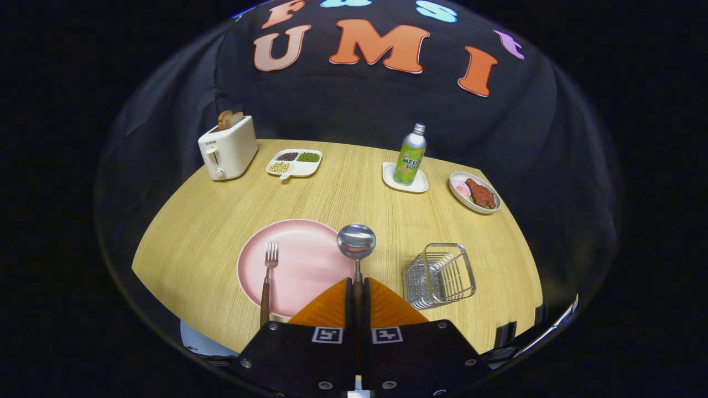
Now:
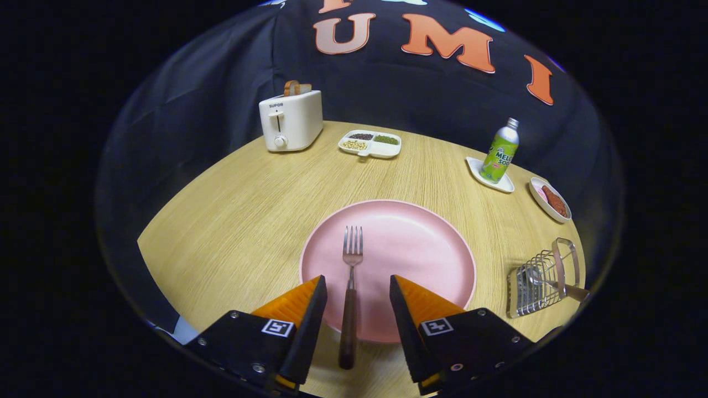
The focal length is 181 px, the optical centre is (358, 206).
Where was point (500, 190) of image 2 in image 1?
[411, 192]
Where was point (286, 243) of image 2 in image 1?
[231, 256]
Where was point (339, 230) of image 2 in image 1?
[262, 244]
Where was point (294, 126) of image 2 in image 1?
[228, 158]
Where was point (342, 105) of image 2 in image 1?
[278, 120]
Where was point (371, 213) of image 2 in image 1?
[283, 229]
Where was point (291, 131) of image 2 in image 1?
[226, 163]
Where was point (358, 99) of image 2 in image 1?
[289, 114]
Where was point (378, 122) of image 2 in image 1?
[310, 135]
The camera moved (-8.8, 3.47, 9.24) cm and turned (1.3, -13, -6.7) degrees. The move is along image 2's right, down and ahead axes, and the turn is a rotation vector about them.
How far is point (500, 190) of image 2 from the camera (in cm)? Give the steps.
In image 1: (411, 192)
Lens distortion: too large to triangulate
Estimated depth: about 34.9 cm
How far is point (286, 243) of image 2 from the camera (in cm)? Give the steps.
In image 1: (231, 256)
Lens distortion: too large to triangulate
Estimated depth: about 21.5 cm
